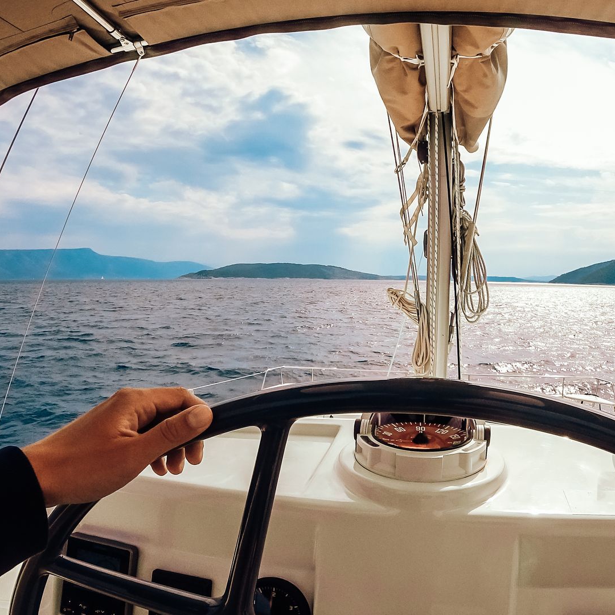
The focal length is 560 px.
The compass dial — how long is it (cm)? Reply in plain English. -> It comes to about 13.0 cm.
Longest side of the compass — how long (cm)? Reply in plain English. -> It measures roughly 16.7 cm.
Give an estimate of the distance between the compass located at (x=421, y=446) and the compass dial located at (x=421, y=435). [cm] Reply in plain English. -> It comes to 3.0 cm.
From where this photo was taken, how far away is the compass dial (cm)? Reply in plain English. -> Depth: 74.1 cm.
